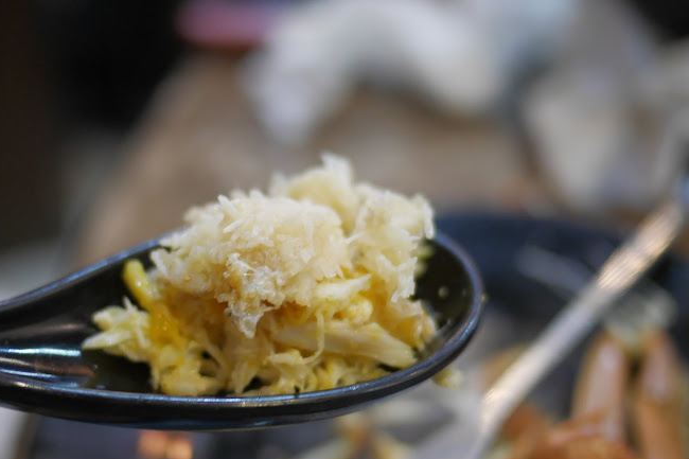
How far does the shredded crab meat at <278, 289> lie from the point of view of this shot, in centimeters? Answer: around 13.3 centimeters
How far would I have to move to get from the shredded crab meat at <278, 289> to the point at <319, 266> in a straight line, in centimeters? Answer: around 0.8 centimeters
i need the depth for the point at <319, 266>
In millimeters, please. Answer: around 135 millimeters
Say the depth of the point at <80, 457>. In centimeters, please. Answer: around 17.9 centimeters
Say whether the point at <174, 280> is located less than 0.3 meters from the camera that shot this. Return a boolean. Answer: true
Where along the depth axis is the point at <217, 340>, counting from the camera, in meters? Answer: around 0.142 meters
